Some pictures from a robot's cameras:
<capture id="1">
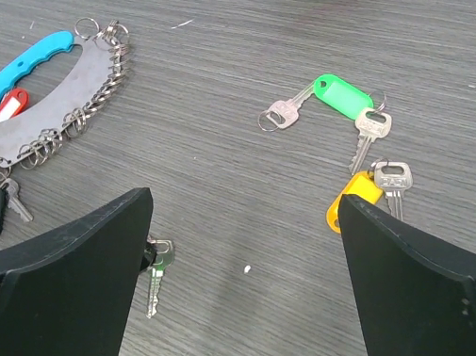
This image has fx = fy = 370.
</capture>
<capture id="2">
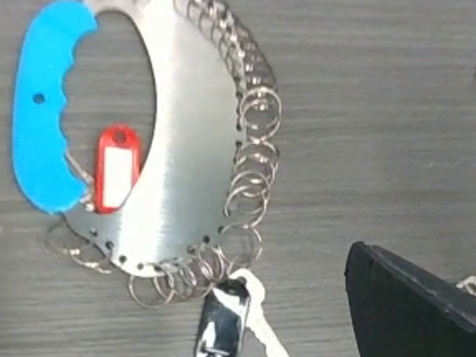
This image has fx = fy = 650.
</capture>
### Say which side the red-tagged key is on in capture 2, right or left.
left

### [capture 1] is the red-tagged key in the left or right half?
left

